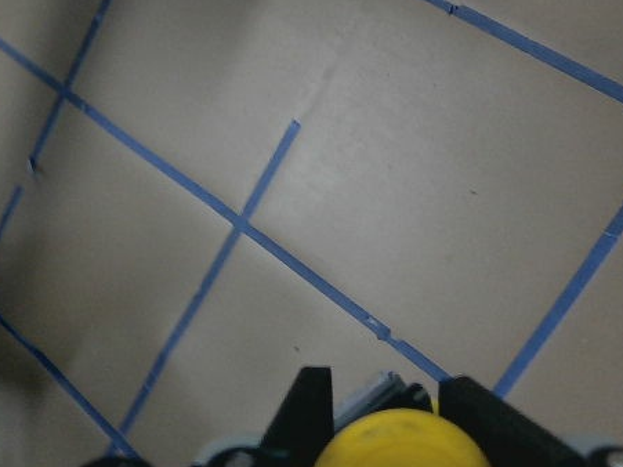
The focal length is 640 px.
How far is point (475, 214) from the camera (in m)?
0.471
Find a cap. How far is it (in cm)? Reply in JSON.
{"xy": [405, 459], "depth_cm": 12.4}
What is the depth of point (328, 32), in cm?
52.0
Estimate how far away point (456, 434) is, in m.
0.132
